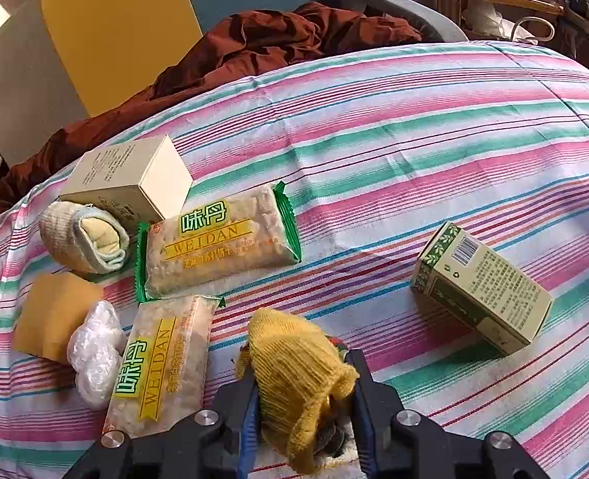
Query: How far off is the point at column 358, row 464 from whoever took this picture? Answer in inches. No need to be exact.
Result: 5 inches.
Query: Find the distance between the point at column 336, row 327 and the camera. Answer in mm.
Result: 161 millimeters.
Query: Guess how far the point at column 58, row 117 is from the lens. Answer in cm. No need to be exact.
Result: 67 centimeters.
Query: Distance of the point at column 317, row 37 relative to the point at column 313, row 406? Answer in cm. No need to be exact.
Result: 56 centimeters.
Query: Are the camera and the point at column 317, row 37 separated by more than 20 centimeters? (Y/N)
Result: Y.
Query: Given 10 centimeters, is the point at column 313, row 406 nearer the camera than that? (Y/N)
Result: Y.
